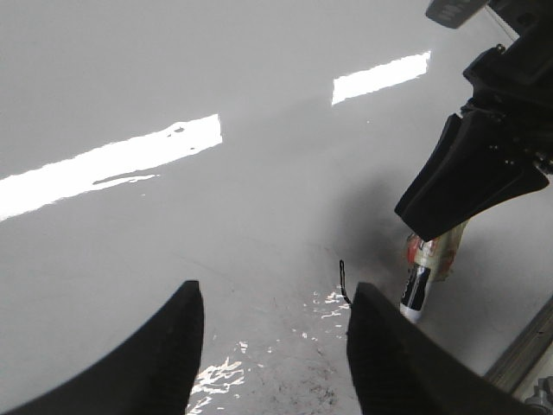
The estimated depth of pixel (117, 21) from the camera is 30.1cm.
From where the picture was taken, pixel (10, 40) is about 26.0cm away.
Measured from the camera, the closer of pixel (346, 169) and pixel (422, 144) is pixel (346, 169).
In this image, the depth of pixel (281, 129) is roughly 31.6cm.
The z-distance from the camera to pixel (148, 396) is 7.0cm.
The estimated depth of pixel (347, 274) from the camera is 28.3cm.
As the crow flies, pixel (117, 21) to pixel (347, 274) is 23.6cm.
